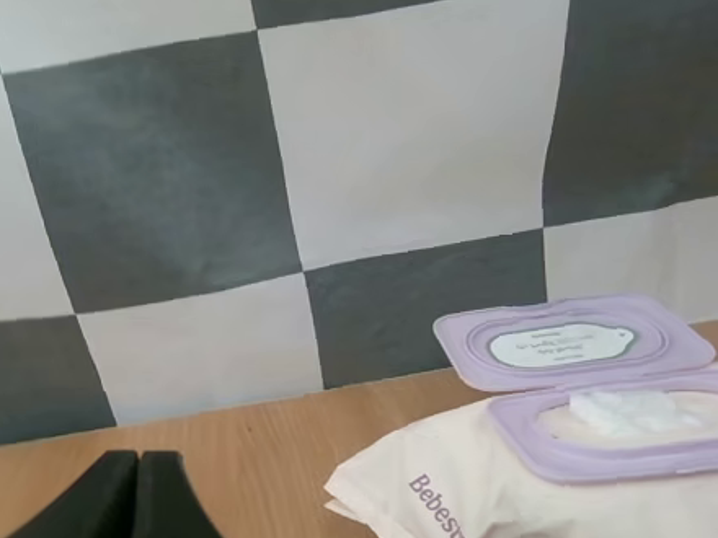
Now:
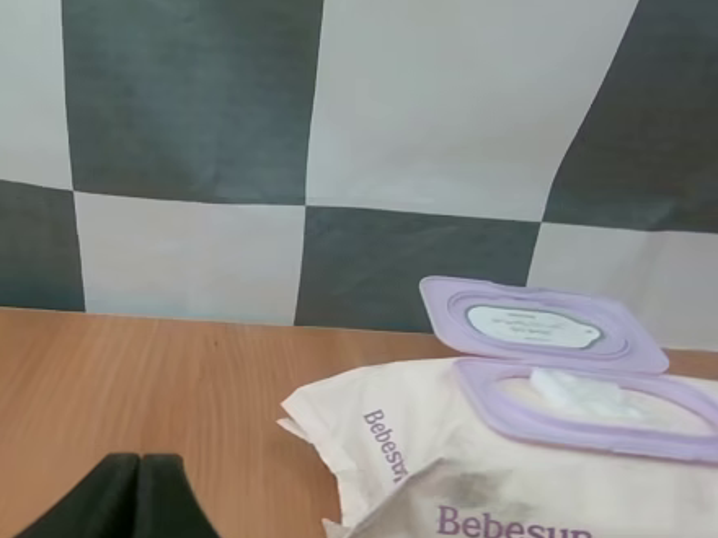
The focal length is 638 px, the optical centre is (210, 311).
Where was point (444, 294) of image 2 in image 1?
[460, 332]
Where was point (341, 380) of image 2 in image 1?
[378, 449]
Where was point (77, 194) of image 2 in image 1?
[80, 317]
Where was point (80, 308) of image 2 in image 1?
[111, 424]
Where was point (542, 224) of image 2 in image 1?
[545, 229]
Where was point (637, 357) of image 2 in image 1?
[679, 352]
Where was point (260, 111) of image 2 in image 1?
[234, 195]
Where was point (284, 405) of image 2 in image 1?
[328, 487]
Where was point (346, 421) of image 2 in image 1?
[394, 492]
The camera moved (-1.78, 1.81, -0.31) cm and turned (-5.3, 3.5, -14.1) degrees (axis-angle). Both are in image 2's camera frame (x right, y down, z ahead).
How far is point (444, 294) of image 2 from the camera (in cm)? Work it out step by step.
Match in image 1: (460, 332)
Lens distortion: small
Corrected for the turn = (460, 332) rotated by (5.3, -3.5, 14.1) degrees = (411, 328)
Disparity in y = 328 − 294 = 34 px
Pixels from centre = 328 − 311 = 17 px
Depth = (focal length × move down − pixels from centre × move ahead) ÷ disparity = (638 × 1.81 − 17 × (-0.31)) ÷ 34 = (1154.78 − (-5.27)) ÷ 34 = 1160.05 ÷ 34 = 34.1 cm
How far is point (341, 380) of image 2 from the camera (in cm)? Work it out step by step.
Match in image 1: (378, 449)
Lens distortion: small
Corrected for the turn = (378, 449) rotated by (5.3, -3.5, 14.1) degrees = (304, 418)
Disparity in y = 418 − 380 = 38 px
Pixels from centre = 418 − 311 = 107 px
Depth = (focal length × move down − pixels from centre × move ahead) ÷ disparity = (638 × 1.81 − 107 × (-0.31)) ÷ 38 = (1154.78 − (-33.17)) ÷ 38 = 1187.95 ÷ 38 = 31.3 cm
